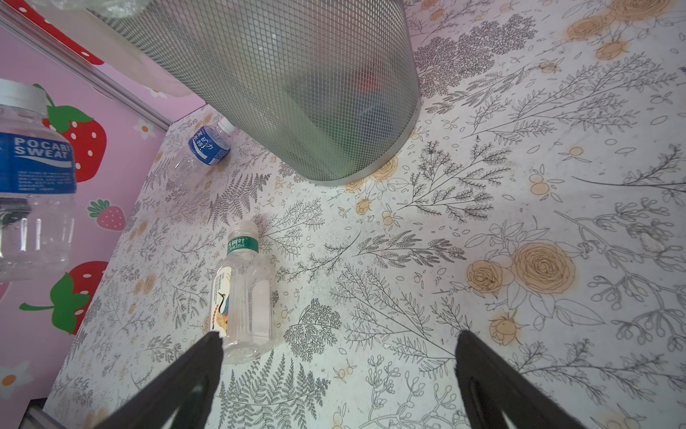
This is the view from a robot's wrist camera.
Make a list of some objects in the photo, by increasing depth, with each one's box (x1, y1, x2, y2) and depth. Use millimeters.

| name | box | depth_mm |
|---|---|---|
| metal mesh bin | [98, 0, 419, 185] | 204 |
| clear plastic bottle | [210, 220, 274, 364] | 275 |
| clear plastic bottle | [169, 118, 236, 188] | 477 |

